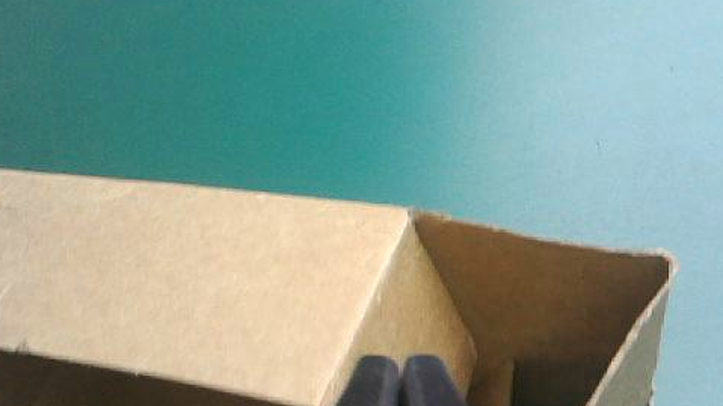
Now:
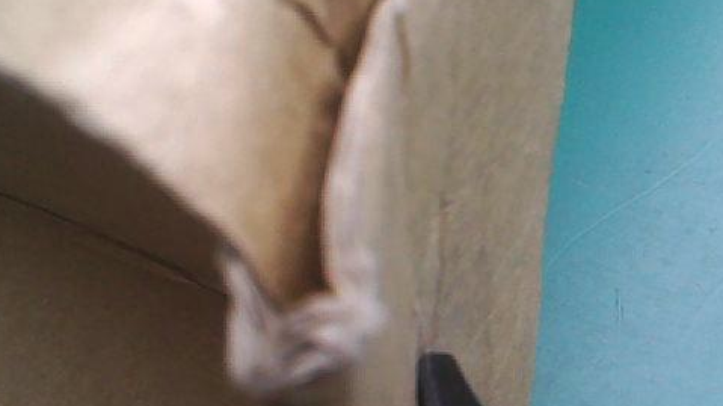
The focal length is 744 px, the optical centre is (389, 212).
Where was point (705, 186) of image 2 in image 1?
hidden
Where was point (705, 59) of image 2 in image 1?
[487, 187]
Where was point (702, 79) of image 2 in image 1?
[489, 198]
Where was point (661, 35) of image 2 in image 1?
[461, 179]
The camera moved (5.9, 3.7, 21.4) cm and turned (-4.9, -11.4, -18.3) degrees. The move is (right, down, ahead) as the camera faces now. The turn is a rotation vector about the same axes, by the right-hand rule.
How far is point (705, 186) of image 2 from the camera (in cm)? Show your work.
Match in image 1: hidden, so can't triangulate
Estimated depth ≈ 25.8 cm
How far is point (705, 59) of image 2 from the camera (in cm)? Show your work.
Match in image 1: (487, 187)
Lens distortion: small
Without the rotation = (487, 187) rotated by (4.9, 11.4, 18.3) degrees = (656, 179)
Disparity in y = 179 - 59 = 120 px
Pixels from centre = 179 - 212 = -33 px
Depth = (focal length · move down - pixels from centre · move ahead) / disparity = (744 · 3.7 - (-33) · 21.4) / 120 = (2752.8 - (-706.2)) / 120 = 3459 / 120 = 28.8 cm
